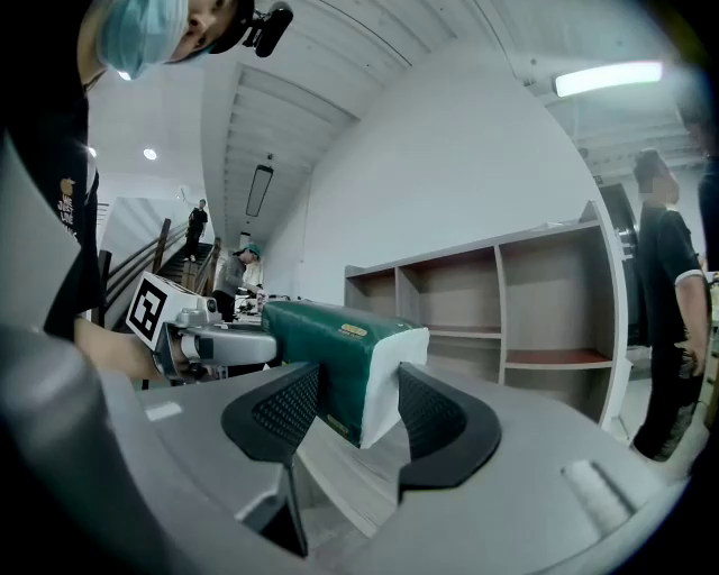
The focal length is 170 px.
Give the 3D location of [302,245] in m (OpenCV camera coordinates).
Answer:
(-0.613, -0.392, 1.725)

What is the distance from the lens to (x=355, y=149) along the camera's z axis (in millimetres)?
1119

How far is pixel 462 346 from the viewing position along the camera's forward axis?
47.4 centimetres

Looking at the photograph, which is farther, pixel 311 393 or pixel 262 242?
pixel 262 242

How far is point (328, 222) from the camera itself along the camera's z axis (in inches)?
51.25

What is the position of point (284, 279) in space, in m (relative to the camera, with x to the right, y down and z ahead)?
(-1.018, -0.043, 2.168)

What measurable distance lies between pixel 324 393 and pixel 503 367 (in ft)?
1.34

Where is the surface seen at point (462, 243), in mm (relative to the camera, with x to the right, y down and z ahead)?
(340, -131, 512)

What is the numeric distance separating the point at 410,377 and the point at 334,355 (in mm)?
44

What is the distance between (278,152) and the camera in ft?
5.22

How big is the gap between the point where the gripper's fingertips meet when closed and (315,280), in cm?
133.8

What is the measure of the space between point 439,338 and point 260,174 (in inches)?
88.15

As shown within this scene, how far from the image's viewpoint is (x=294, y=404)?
6.9 centimetres

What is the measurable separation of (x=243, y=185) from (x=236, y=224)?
141.6 centimetres

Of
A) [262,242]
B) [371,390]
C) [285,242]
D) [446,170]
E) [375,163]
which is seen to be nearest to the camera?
[371,390]

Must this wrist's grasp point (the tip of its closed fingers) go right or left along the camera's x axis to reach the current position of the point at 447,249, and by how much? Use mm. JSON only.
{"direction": "right", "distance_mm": 247}

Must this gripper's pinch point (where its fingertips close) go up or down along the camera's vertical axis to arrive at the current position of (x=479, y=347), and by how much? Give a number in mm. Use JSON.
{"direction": "down", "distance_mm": 144}

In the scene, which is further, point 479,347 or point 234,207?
point 234,207

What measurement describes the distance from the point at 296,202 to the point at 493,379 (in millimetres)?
2654

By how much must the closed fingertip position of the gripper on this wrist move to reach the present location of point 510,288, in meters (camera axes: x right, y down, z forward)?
(0.434, -0.037, 0.284)

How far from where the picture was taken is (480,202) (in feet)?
1.52

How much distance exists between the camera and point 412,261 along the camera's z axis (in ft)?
1.71

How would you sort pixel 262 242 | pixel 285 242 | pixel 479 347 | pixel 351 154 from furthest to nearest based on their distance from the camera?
1. pixel 262 242
2. pixel 285 242
3. pixel 351 154
4. pixel 479 347

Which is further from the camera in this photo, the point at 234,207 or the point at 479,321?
the point at 234,207

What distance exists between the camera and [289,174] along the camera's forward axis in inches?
77.95

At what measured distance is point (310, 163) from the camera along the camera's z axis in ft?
6.00

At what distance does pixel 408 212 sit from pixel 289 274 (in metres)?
1.73
